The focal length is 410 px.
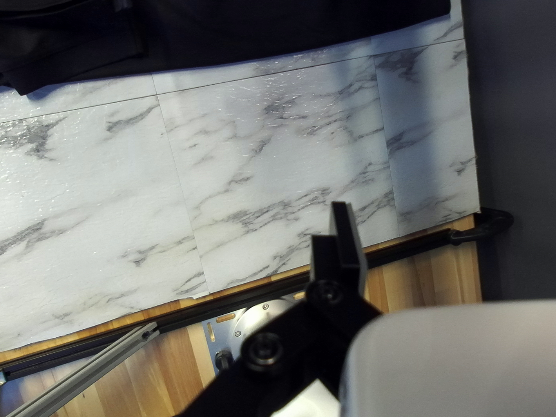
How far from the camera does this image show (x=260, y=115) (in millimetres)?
562

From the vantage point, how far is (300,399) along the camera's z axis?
0.408 meters

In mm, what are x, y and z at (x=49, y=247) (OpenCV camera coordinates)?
(-284, 48, 523)

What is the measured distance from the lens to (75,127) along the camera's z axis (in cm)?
50.8

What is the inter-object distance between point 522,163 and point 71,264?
65.9cm

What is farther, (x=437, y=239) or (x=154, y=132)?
(x=437, y=239)

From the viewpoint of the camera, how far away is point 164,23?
1.661 feet

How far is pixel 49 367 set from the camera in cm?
53.8

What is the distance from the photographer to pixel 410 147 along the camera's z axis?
626 mm

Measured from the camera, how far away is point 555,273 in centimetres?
62.5

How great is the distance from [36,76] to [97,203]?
0.524 feet

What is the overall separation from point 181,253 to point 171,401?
8.75 inches

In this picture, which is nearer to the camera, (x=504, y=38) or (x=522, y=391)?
(x=522, y=391)

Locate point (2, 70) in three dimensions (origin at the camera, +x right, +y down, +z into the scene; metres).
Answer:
(-0.298, -0.149, 0.457)

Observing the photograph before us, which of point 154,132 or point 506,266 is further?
point 506,266

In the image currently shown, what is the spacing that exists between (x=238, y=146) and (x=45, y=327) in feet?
1.116

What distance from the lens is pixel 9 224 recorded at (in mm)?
508

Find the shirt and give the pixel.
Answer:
[239,32]
